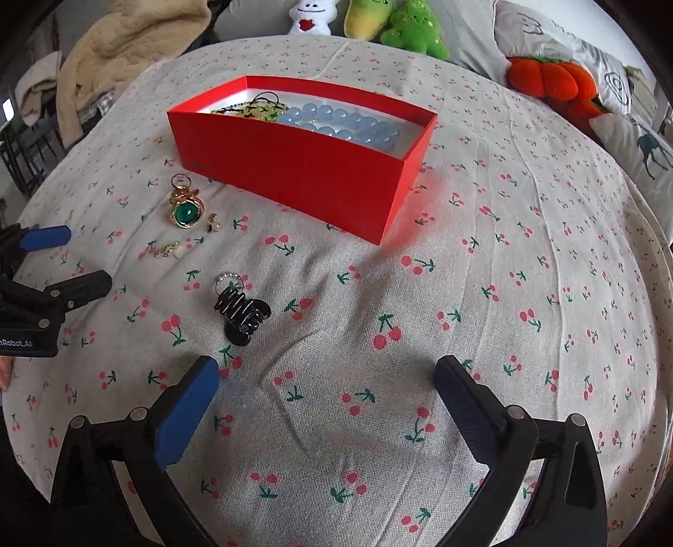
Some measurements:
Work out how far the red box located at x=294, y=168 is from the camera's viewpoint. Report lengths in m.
0.131 m.
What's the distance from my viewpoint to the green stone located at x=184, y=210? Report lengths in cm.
14.4 cm.
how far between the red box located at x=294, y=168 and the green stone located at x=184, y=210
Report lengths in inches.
3.0 in.
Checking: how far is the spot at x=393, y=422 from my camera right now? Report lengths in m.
0.091 m.
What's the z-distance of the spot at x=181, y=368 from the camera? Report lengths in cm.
10.2 cm.
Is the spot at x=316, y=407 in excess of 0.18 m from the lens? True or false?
False.
